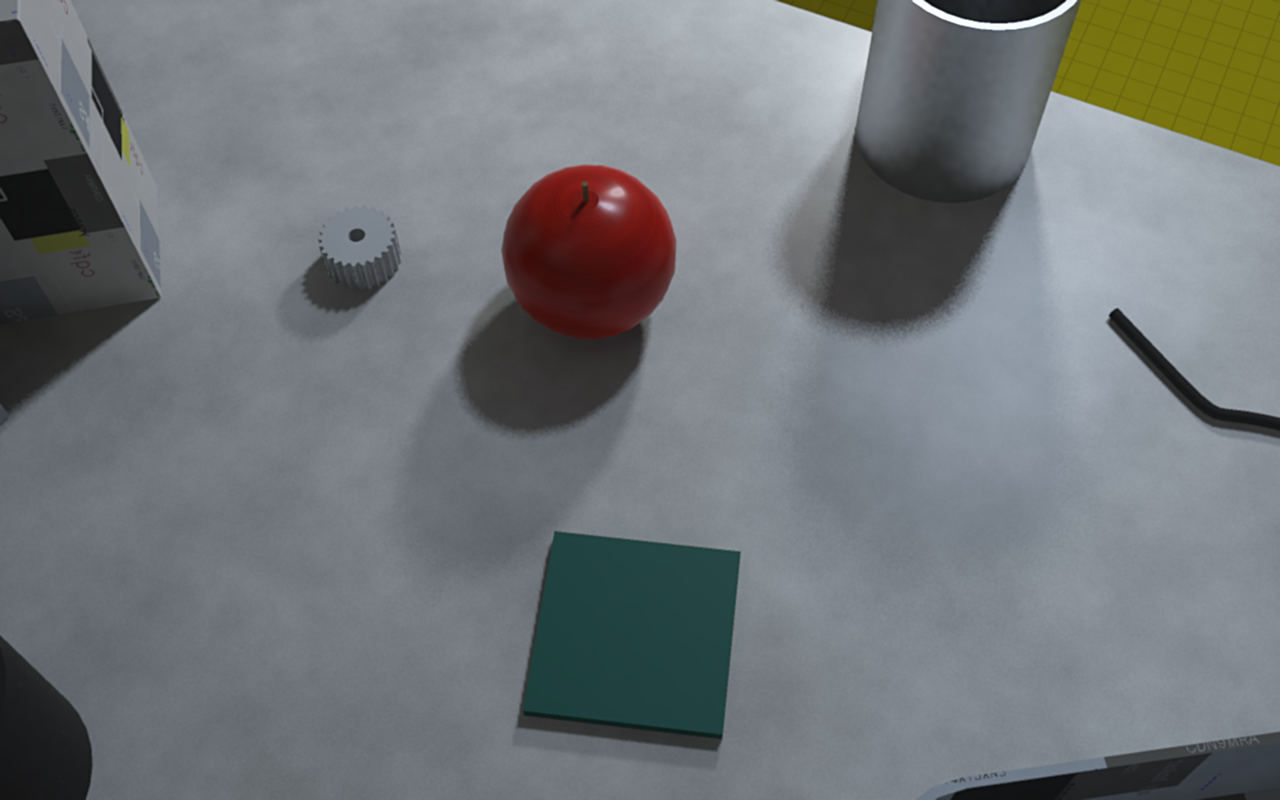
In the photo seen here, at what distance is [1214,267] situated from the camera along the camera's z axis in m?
0.634

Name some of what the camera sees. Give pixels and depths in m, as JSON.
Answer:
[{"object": "gear", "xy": [360, 247], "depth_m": 0.622}]

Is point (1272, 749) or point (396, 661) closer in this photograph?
point (1272, 749)

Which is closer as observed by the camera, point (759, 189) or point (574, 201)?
point (574, 201)

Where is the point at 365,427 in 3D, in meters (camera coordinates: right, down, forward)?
(-0.116, 0.012, 0.595)

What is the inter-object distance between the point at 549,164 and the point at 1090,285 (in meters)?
0.255

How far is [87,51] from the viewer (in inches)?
22.76

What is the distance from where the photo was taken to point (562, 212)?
56.9 centimetres

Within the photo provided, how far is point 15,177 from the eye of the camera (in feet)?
1.811

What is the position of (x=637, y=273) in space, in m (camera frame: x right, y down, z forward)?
(-0.001, -0.051, 0.571)

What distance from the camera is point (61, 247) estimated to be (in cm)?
59.0

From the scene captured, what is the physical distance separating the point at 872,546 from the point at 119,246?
0.339 metres

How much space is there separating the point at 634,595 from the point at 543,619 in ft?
0.119

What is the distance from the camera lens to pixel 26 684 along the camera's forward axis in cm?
47.1

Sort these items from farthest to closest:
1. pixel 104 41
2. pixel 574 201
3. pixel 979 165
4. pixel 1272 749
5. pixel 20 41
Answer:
1. pixel 104 41
2. pixel 979 165
3. pixel 574 201
4. pixel 20 41
5. pixel 1272 749

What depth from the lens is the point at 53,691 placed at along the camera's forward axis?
505 millimetres

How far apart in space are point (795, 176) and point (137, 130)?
1.046 feet

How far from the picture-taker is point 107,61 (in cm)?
70.9
